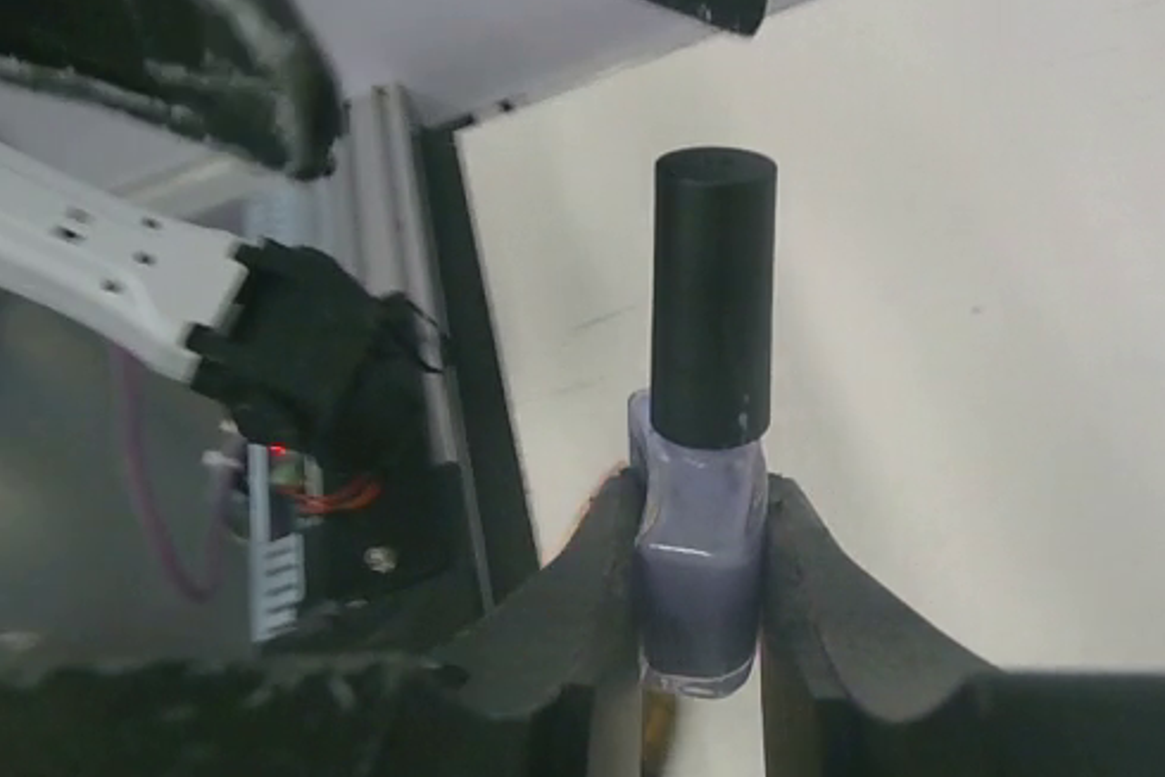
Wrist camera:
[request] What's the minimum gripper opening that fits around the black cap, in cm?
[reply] 1.4 centimetres
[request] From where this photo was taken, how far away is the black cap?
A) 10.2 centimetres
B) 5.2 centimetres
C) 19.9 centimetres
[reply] A) 10.2 centimetres
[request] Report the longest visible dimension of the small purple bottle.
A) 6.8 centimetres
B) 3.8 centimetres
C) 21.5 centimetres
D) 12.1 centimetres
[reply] A) 6.8 centimetres
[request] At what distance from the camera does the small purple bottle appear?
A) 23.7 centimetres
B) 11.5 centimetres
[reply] B) 11.5 centimetres
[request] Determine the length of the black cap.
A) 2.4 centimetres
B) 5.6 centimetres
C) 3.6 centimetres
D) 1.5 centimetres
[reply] C) 3.6 centimetres
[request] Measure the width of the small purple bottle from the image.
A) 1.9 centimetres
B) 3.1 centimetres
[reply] A) 1.9 centimetres
